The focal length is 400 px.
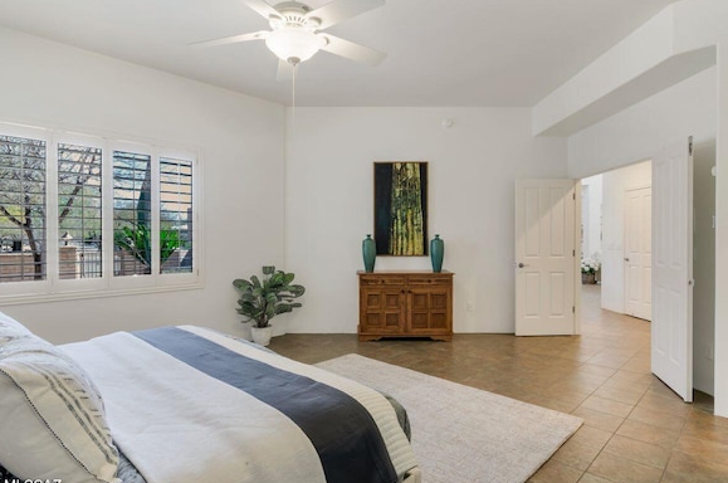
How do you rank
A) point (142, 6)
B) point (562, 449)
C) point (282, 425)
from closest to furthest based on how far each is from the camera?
point (282, 425), point (562, 449), point (142, 6)

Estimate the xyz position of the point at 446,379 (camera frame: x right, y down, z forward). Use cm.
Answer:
(74, 123, 355)

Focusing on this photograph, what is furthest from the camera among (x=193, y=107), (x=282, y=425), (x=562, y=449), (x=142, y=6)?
(x=193, y=107)

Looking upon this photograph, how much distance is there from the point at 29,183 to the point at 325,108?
325 centimetres

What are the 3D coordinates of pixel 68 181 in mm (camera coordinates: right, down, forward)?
(-2623, -529, 3475)

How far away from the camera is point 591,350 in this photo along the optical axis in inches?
175

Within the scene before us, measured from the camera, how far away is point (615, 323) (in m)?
5.77

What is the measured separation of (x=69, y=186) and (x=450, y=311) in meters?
4.13

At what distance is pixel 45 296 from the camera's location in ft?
11.0

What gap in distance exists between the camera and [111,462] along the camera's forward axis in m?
1.08

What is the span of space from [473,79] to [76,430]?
4.40 metres

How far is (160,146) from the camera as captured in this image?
4062 millimetres

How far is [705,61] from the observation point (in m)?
3.04

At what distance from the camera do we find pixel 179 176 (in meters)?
4.22

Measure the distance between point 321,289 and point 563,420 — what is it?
10.5 feet

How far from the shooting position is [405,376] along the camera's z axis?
141 inches

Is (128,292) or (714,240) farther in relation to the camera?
(128,292)

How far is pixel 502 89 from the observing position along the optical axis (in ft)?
15.1

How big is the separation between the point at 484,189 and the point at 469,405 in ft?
10.2

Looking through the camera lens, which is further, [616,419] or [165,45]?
[165,45]

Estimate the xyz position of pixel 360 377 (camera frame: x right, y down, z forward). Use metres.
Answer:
(-0.04, 1.23, 3.57)

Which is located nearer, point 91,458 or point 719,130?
point 91,458

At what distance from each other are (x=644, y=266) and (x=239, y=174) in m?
6.01
